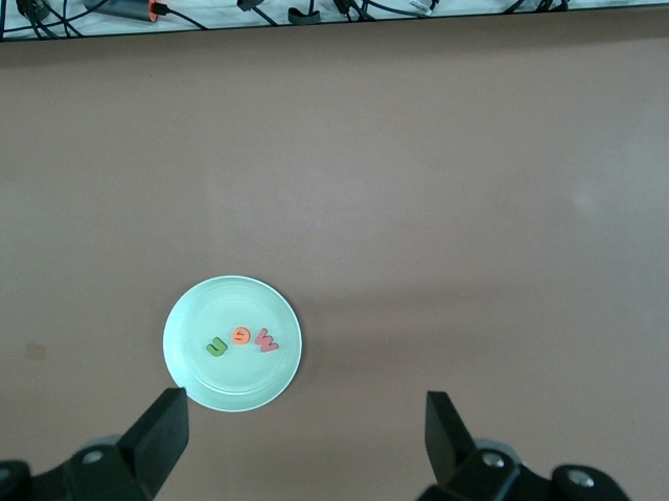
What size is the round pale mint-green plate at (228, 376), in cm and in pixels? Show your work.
Physical size: about 19.8 cm
Opposite edges: (163, 343), (301, 343)
Apparent size = 301 - 163 = 138 px
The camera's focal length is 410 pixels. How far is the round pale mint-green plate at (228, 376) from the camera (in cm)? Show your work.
Distance from the camera = focal length * physical size / apparent size = 410 * 19.8 / 138 = 58.8 cm
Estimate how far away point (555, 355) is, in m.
0.60
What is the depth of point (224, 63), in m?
0.59
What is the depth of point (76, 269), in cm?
59.9
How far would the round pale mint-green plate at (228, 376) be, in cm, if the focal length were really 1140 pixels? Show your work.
Distance from the camera = focal length * physical size / apparent size = 1140 * 19.8 / 138 = 163.6 cm
